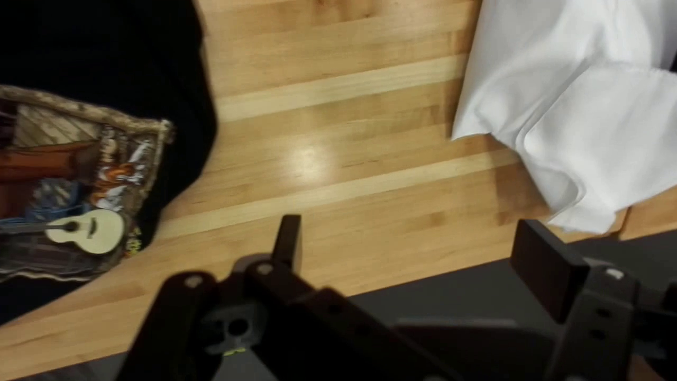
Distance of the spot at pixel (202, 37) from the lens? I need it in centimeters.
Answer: 35 cm, roughly.
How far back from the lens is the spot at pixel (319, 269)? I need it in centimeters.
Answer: The depth is 53 cm.
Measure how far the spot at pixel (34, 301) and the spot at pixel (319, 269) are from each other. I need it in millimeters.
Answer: About 336 mm apart.
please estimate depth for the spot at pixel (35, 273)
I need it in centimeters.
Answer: Estimated at 41 cm.
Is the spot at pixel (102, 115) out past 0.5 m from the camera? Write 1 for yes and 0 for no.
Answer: 0
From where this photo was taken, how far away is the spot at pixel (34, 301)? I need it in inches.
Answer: Roughly 18 in from the viewpoint.
